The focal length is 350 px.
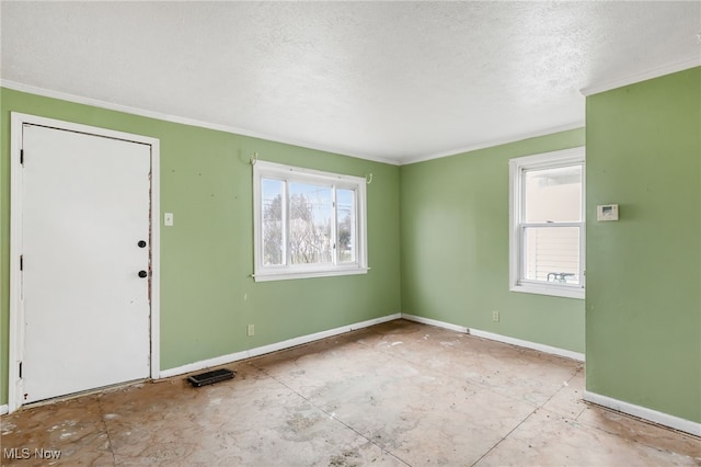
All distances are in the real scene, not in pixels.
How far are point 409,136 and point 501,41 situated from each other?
194 cm

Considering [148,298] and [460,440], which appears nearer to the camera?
[460,440]

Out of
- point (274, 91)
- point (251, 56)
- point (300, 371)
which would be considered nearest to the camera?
point (251, 56)

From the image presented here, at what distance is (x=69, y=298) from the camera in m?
2.74

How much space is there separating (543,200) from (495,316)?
4.80 ft

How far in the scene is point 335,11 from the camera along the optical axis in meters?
1.71

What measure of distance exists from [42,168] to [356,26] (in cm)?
257

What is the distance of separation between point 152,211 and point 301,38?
2089 millimetres

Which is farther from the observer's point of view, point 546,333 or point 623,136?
point 546,333

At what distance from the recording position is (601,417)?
8.03 feet

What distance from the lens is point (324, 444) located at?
84.9 inches

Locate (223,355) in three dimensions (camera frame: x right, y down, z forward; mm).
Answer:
(-1279, 1235, 3516)

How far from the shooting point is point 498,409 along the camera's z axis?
256 centimetres

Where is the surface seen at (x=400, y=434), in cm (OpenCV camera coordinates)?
(32, 130, 225)

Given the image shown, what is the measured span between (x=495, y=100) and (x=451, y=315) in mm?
2817

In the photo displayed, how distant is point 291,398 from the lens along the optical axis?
2.76 metres

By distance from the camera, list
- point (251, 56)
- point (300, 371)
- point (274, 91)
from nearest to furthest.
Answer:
point (251, 56) < point (274, 91) < point (300, 371)

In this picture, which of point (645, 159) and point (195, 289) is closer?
point (645, 159)

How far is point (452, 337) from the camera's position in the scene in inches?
170

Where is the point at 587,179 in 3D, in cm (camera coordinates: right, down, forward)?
(181, -41, 266)

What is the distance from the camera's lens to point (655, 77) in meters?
2.37

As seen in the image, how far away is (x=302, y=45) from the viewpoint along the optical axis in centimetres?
202

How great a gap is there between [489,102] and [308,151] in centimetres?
213
